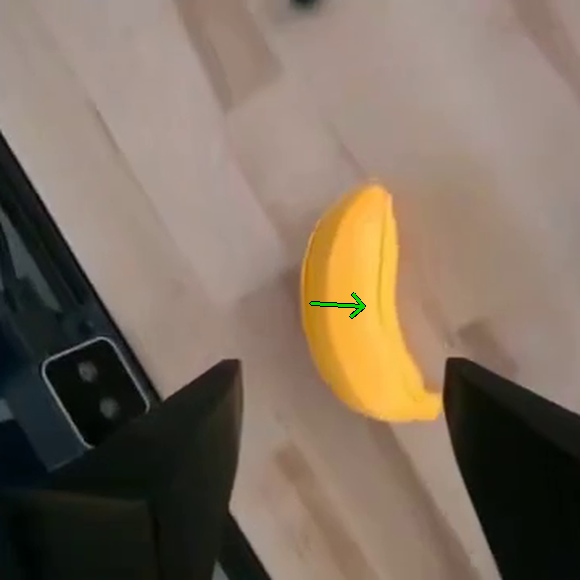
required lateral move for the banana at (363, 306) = right
